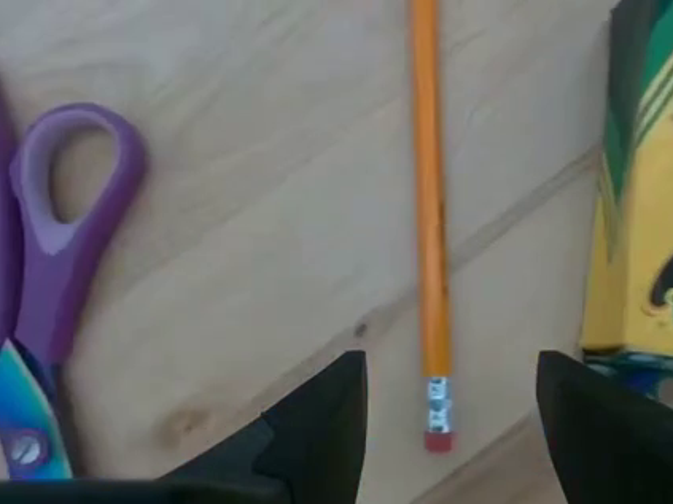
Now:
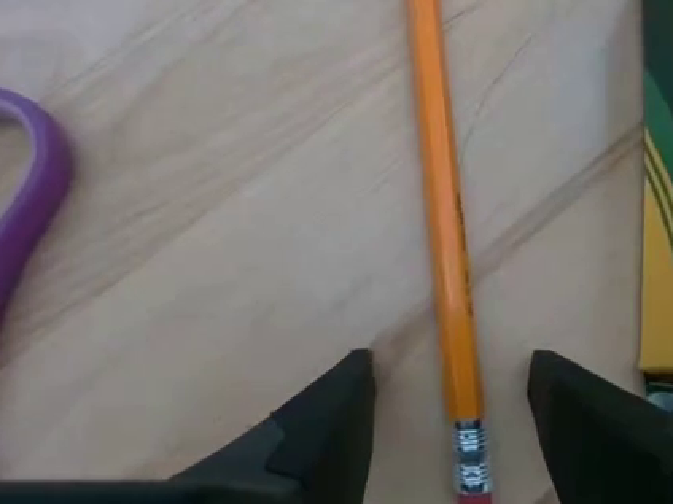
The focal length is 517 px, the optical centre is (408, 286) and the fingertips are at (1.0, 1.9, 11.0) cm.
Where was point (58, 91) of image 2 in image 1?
[136, 106]
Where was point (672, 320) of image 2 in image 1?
[600, 307]
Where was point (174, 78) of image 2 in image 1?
[223, 97]
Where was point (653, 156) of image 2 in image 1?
[606, 174]
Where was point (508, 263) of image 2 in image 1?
[481, 256]
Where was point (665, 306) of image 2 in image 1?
[600, 296]
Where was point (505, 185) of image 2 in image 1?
[483, 191]
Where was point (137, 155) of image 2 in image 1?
[194, 157]
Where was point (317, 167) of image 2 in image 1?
[331, 174]
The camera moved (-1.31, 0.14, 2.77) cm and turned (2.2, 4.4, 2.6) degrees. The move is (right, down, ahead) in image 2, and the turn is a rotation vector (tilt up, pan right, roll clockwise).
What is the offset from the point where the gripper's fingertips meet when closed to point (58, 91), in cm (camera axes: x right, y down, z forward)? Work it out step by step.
Match in image 1: (136, 106)
Lens distortion: small
With the camera's turn undone = (136, 106) rotated by (-2.2, -4.4, -2.6) degrees = (79, 134)
Parallax in y = 134 - 91 = 43 px
Pixels from centre = 134 - 286 = -152 px
Depth = (focal length * move down - pixels from centre * move ahead) / parallax = (517 * 0.14 - (-152) * 2.77) / 43 = (72.38 - (-421.04)) / 43 = 493.42 / 43 = 11.5 cm
Right of the camera = (x - centre x) * depth / focal length = (58 - 408) * 11.5 / 517 = -7.8 cm
Down from the camera = (y - centre y) * depth / focal length = (91 - 286) * 11.5 / 517 = -4.3 cm
Offset = (right, down, depth) - fingertips = (-7.8, -4.3, 11.5) - (1.0, 1.9, 11.0) = (-8.8, -6.2, 0.5) cm
If I closed now, would that point be between the fingertips? no
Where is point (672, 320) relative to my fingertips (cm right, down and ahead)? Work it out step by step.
Match in image 1: (600, 307)
Lens distortion: small
With the camera's turn undone = (600, 307) rotated by (-2.2, -4.4, -2.6) degrees = (557, 318)
Parallax in x = 557 - 672 = -115 px
Pixels from centre = 557 - 408 = 149 px
Depth = (focal length * move right - pixels from centre * move ahead) / parallax = (517 * (-1.31) - 149 * 2.77) / (-115) = (-677.27 - 412.73) / (-115) = -1090 / (-115) = 9.5 cm
Right of the camera = (x - centre x) * depth / focal length = (672 - 408) * 9.5 / 517 = 4.9 cm
Down from the camera = (y - centre y) * depth / focal length = (320 - 286) * 9.5 / 517 = 0.6 cm
Offset = (right, down, depth) - fingertips = (4.9, 0.6, 9.5) - (1.0, 1.9, 11.0) = (3.9, -1.3, -1.5) cm
If I closed now, would that point be between the fingertips? maybe
